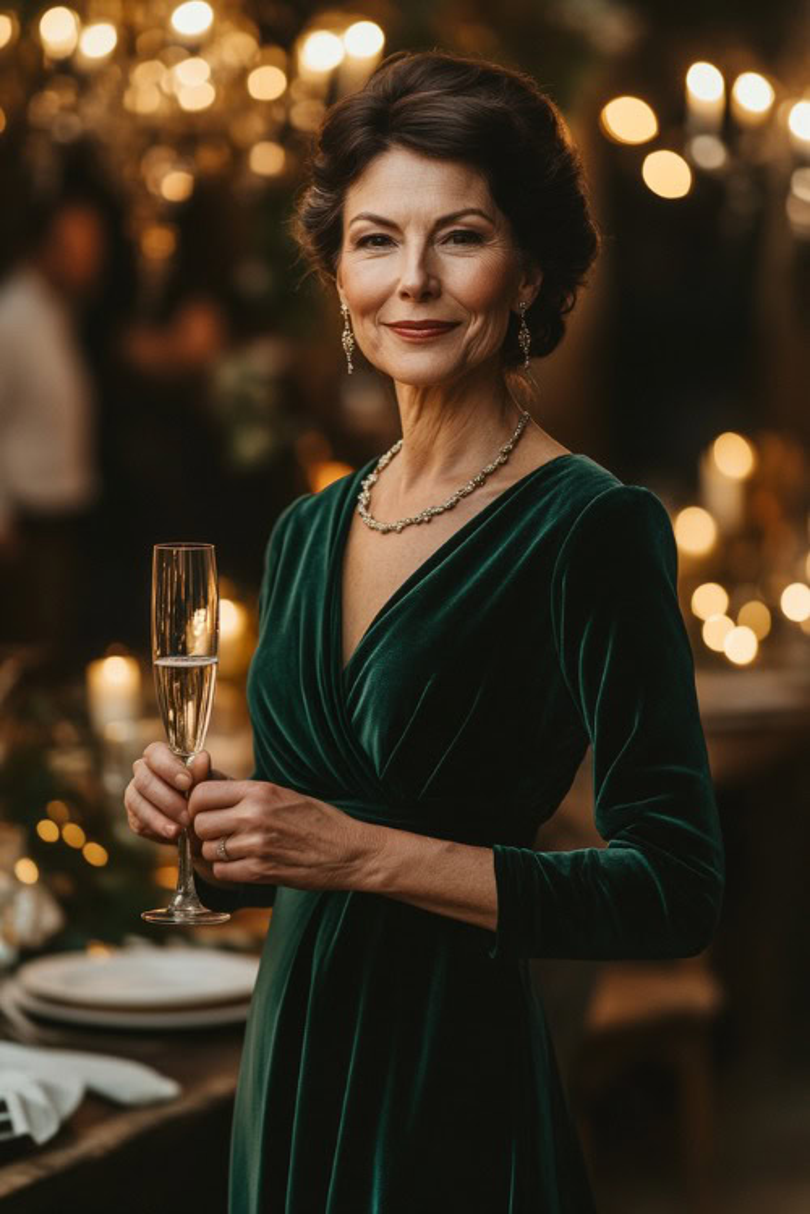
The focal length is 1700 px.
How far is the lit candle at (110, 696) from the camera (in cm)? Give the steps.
Opposite edges: (115, 654), (115, 737)
Physical span ≈ 15.3 cm
Span in pixels = 737 - 654 = 83 px
Distance from the camera = focal length · physical span / span in pixels = 1700 · 15.3 / 83 = 313.4 cm
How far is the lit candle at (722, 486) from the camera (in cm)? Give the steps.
Opposite edges: (701, 457), (741, 520)
Physical span ≈ 24.9 cm
Span in pixels = √((741 - 701)² + (520 - 457)²) = 75 px
Distance from the camera = focal length · physical span / span in pixels = 1700 · 24.9 / 75 = 564.4 cm
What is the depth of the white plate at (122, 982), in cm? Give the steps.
Opposite edges: (15, 977), (256, 977)
Physical span ≈ 30.5 cm
Span in pixels = 256 - 15 = 241 px
Distance from the camera = focal length · physical span / span in pixels = 1700 · 30.5 / 241 = 215.1 cm
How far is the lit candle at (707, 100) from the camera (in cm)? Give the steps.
Opposite edges: (705, 61), (705, 130)
Physical span ≈ 17.6 cm
Span in pixels = 130 - 61 = 69 px
Distance from the camera = focal length · physical span / span in pixels = 1700 · 17.6 / 69 = 433.6 cm
